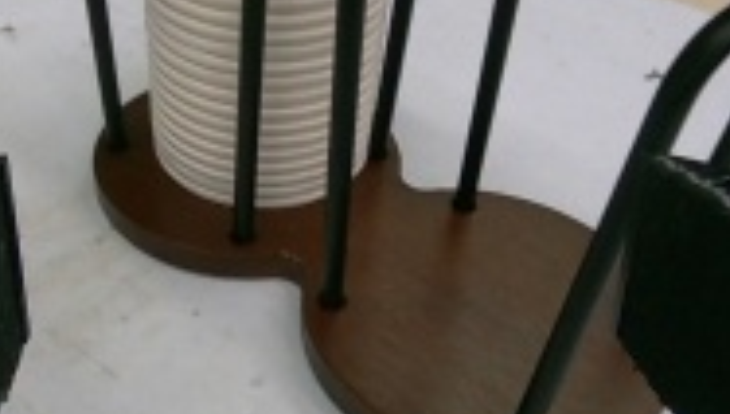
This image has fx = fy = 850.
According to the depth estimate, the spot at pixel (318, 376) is 0.24 m from the camera.
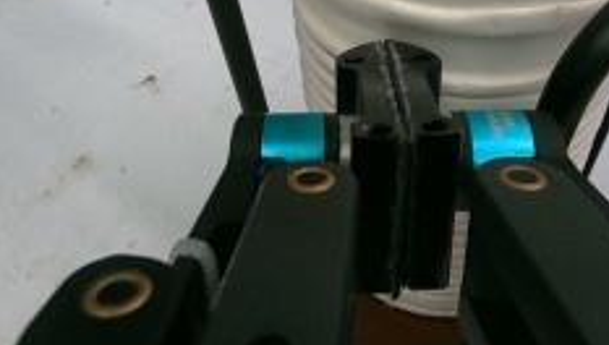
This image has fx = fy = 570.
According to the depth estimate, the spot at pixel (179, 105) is 0.25 m from the camera.
